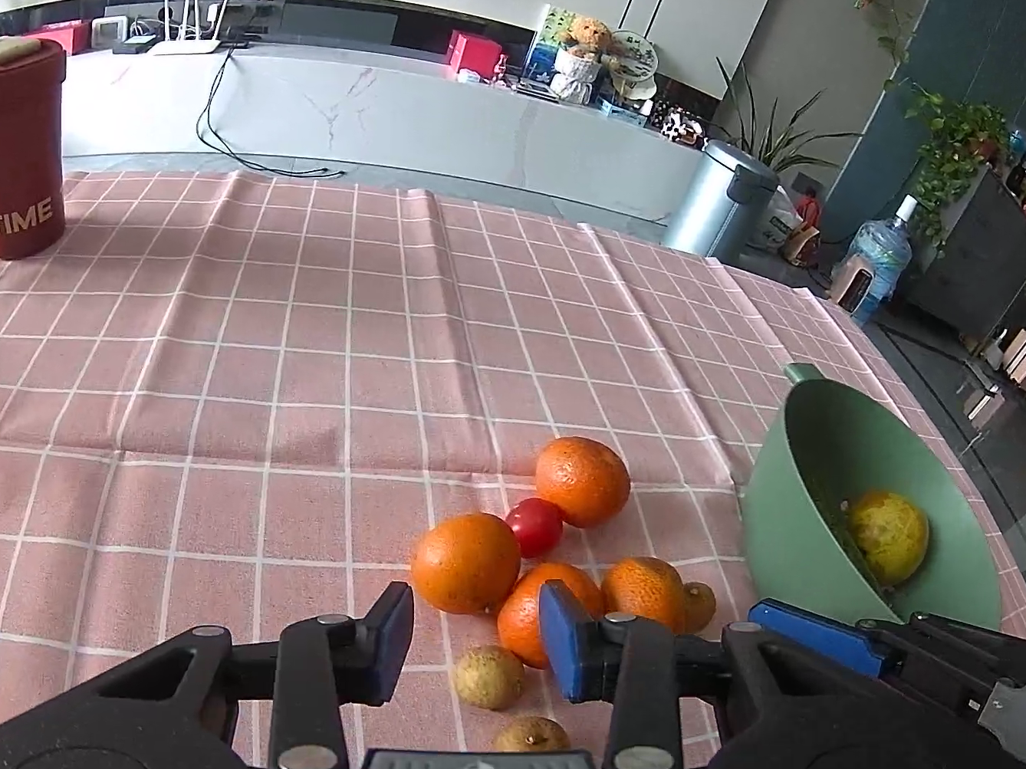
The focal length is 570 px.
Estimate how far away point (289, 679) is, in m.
0.078
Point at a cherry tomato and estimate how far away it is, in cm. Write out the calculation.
Pixel: (536, 522)
Opposite edges: (525, 500), (549, 549)
Span in the image = √((549 - 525)² + (549 - 500)²) = 55 px
True span ≈ 2.5 cm
Distance from the camera = focal length · true span / span in the image = 570 · 2.5 / 55 = 25.9 cm
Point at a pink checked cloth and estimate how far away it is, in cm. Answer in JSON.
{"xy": [221, 408], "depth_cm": 27.0}
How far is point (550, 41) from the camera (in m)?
1.446
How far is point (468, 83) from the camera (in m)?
1.354
